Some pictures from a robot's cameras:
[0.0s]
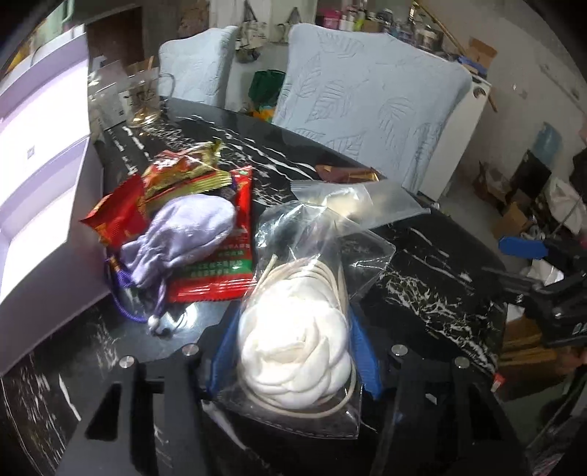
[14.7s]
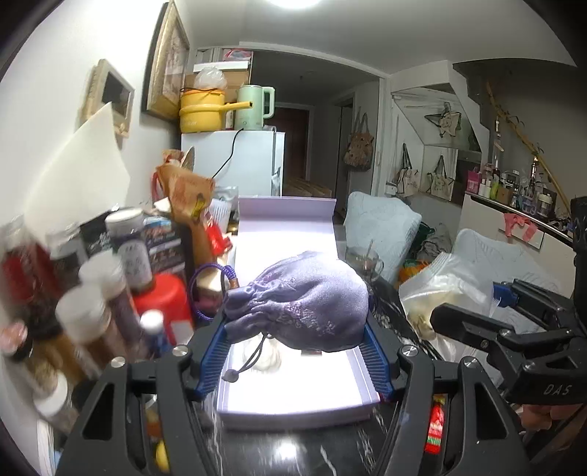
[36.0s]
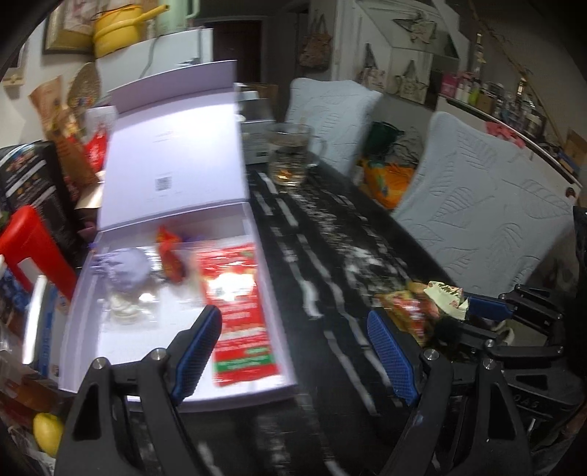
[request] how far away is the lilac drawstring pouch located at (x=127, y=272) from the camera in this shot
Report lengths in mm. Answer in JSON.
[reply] {"estimate_mm": 196}
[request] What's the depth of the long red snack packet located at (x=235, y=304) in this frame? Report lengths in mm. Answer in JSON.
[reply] {"estimate_mm": 198}
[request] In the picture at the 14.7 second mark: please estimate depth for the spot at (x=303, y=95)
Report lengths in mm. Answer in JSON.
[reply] {"estimate_mm": 2847}
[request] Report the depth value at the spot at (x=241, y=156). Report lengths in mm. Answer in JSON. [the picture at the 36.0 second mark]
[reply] {"estimate_mm": 284}
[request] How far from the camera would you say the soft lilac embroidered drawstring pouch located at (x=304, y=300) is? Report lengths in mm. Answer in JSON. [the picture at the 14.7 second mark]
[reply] {"estimate_mm": 91}
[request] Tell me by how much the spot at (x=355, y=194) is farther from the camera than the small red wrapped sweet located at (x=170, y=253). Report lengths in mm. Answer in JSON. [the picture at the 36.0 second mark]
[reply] {"estimate_mm": 191}
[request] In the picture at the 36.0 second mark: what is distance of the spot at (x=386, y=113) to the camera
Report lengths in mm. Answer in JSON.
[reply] {"estimate_mm": 1828}
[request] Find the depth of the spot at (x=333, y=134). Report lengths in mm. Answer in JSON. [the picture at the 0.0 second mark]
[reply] {"estimate_mm": 456}
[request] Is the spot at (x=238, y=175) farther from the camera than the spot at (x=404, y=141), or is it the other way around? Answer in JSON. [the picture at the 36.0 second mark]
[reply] {"estimate": "spot at (x=404, y=141)"}
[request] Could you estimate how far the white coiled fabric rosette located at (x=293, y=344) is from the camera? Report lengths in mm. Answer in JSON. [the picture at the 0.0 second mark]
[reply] {"estimate_mm": 88}
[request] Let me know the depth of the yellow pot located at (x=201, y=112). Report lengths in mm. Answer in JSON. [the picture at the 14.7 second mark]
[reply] {"estimate_mm": 819}
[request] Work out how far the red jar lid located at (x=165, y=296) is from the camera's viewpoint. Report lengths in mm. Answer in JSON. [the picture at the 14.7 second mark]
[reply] {"estimate_mm": 284}
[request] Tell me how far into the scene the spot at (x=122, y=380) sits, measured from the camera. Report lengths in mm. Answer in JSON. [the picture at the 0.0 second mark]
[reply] {"estimate_mm": 50}
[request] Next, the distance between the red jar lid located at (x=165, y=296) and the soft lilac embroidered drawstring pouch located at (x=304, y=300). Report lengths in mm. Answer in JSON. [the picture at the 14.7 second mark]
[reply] {"estimate_mm": 274}
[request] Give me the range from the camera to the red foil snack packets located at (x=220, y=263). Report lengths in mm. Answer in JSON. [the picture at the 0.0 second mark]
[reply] {"estimate_mm": 135}
